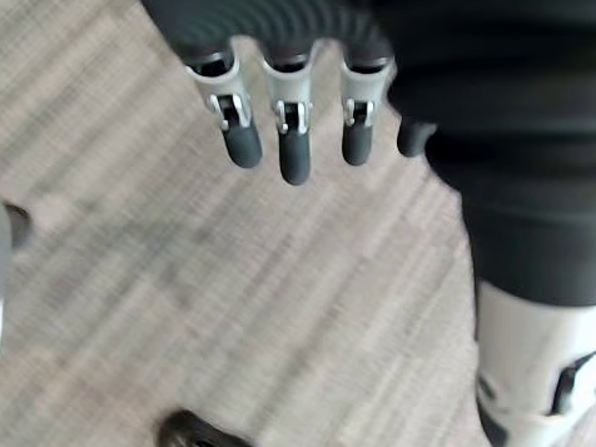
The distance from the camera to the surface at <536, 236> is 6.6 cm.
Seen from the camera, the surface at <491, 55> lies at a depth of 5.2 cm.
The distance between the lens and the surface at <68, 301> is 51.8 cm.
